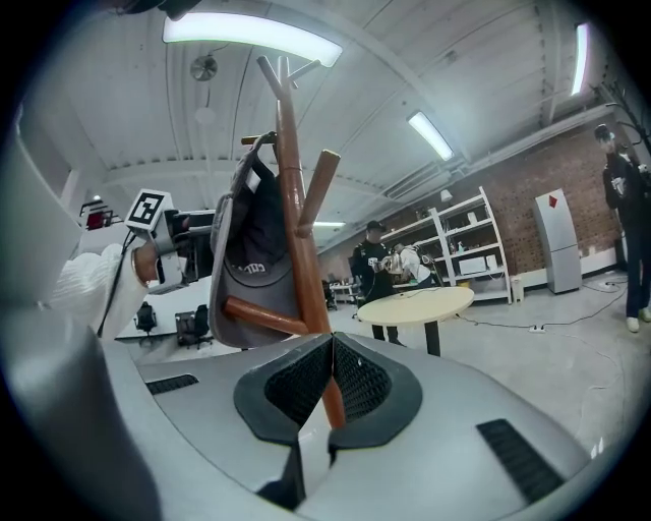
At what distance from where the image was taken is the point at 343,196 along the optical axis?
10.674 feet

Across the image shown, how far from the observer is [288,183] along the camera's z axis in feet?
0.550

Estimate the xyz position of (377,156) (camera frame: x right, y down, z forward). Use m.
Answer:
(0.751, -1.671, 2.136)

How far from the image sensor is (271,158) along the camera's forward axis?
1804 mm

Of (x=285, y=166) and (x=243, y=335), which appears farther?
(x=285, y=166)

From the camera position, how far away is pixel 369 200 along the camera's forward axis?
3.437 meters

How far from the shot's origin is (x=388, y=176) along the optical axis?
9.038ft

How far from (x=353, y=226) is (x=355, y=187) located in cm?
220.5

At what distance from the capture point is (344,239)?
5.408 meters

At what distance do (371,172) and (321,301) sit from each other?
3.016 meters

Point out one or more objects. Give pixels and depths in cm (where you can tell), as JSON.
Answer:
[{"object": "cap", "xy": [250, 265]}, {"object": "pole", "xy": [296, 205], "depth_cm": 16.3}]

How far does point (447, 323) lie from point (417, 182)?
261.6 centimetres

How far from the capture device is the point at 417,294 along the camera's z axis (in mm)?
1348

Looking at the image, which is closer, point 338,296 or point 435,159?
point 435,159

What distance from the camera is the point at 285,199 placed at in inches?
6.56

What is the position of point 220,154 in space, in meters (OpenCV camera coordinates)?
(-1.396, -1.330, 1.446)

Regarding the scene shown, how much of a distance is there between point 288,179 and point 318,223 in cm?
354.3

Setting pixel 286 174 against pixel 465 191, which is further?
pixel 465 191
